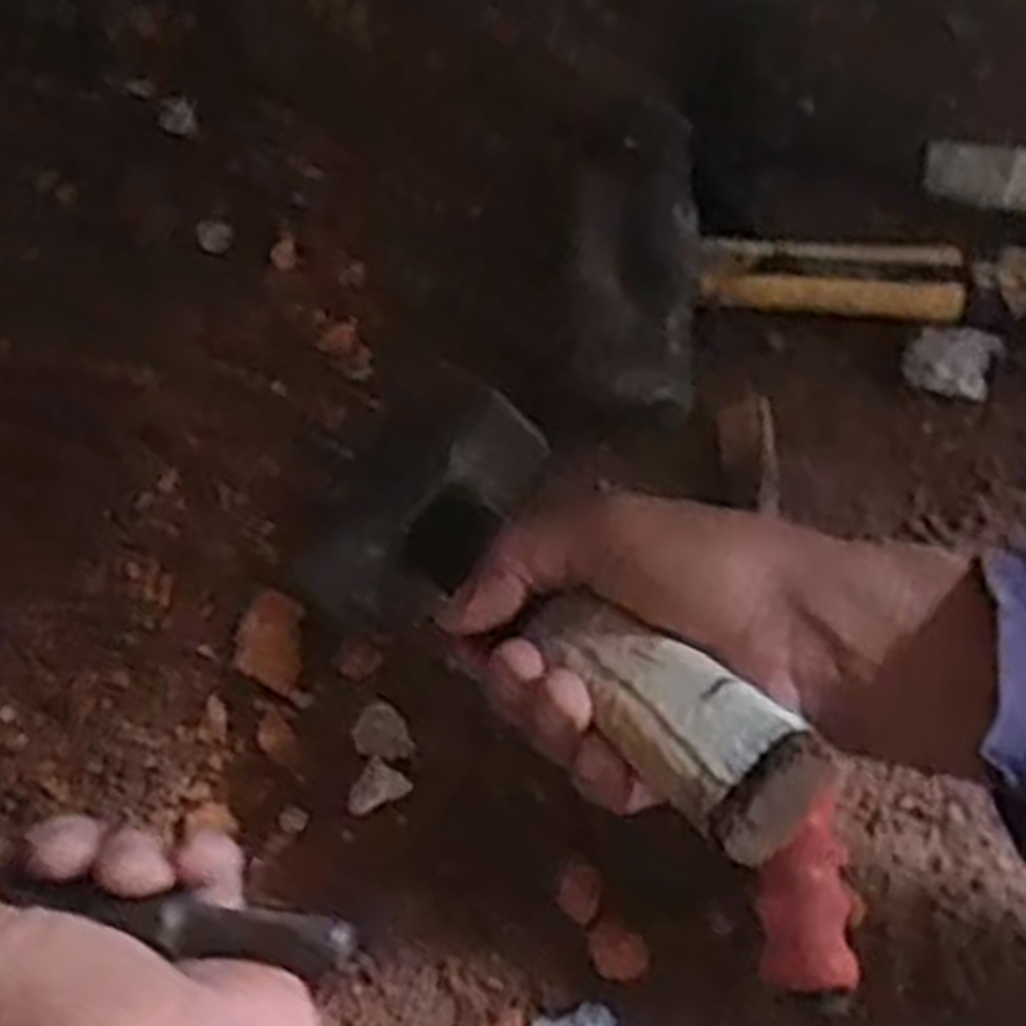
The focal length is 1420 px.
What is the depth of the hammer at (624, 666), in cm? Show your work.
Opposite edges: (372, 474), (823, 792)
True size across the line of sight ≈ 18.1 cm
Size in pixels = √((823 - 372)² + (792 - 474)²) = 552 px
Depth = focal length · true size / size in pixels = 1420 · 18.1 / 552 = 46.6 cm
